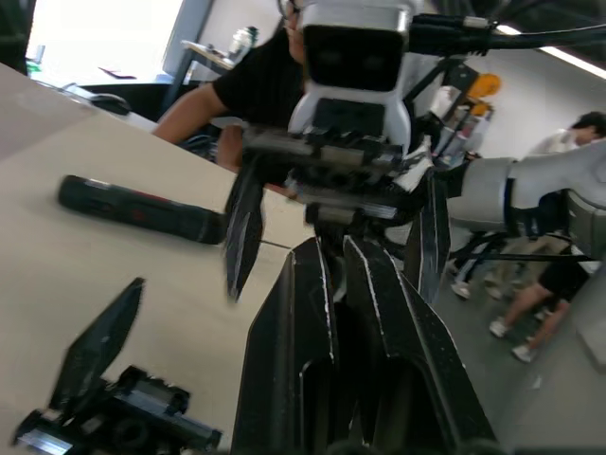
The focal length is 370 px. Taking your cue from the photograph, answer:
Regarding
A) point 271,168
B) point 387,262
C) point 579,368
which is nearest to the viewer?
point 387,262

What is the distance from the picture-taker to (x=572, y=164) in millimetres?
267

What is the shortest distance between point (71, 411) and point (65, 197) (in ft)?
0.952

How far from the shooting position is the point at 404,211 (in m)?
0.166

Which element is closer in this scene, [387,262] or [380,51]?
[387,262]

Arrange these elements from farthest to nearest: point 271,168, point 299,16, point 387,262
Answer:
point 271,168, point 299,16, point 387,262

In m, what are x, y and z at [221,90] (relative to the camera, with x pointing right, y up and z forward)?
(-0.226, 0.367, 1.004)

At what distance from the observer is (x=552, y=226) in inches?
11.30

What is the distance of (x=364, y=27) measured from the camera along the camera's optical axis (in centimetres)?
13.0

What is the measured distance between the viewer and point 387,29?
13.1 cm

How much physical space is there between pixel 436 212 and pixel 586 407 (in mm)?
209

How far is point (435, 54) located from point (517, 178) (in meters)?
0.173

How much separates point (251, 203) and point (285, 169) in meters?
0.024

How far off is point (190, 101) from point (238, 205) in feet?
3.147

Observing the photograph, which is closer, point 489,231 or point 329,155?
point 329,155

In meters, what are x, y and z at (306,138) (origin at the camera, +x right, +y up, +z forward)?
(0.001, 0.036, 0.155)

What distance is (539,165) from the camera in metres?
0.284

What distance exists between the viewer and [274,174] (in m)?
0.173

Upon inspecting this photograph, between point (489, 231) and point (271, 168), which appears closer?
point (271, 168)

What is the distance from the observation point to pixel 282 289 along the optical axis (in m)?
0.070

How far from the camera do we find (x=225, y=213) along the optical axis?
15.6 cm

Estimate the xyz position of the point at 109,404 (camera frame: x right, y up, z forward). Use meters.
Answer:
(-0.077, -0.071, 0.145)

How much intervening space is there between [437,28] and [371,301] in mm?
139
